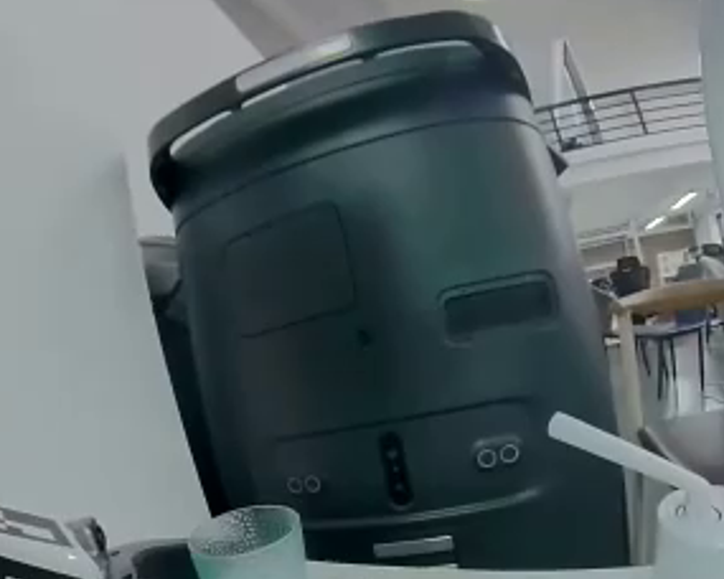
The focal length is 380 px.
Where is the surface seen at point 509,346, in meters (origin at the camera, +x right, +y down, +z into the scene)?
(0.156, 0.056, 0.389)

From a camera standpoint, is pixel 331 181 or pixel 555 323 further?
pixel 331 181

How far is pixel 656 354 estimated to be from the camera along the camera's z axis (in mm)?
2546

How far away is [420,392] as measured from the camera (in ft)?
1.298

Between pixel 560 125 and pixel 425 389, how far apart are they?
6.414 meters

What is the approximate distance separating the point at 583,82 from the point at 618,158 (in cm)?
123.5

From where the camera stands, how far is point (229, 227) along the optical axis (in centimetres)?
47.1

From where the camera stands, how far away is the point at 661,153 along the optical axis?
4533 mm

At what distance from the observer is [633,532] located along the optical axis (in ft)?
1.265

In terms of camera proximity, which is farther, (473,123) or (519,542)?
(473,123)

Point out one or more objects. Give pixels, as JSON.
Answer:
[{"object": "small white holder", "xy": [707, 567]}, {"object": "cup", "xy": [242, 547]}]

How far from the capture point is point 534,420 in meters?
0.375

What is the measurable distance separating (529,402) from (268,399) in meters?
0.301

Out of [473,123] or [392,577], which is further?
[473,123]

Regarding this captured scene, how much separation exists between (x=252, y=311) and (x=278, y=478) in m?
0.210

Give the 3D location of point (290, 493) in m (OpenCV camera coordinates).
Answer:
(-0.090, 0.247, 0.420)

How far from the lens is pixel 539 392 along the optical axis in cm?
38.0

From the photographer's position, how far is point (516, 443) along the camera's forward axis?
1.224ft
